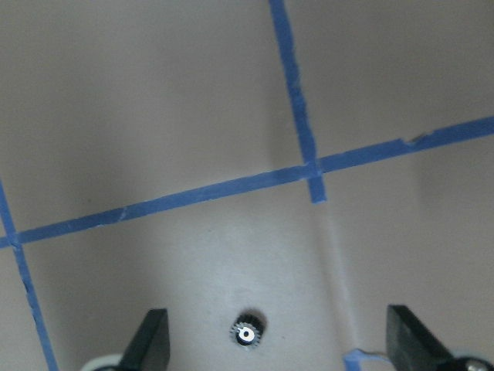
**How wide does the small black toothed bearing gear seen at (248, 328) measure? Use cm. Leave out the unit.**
2.1

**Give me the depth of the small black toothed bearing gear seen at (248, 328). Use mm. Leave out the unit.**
248

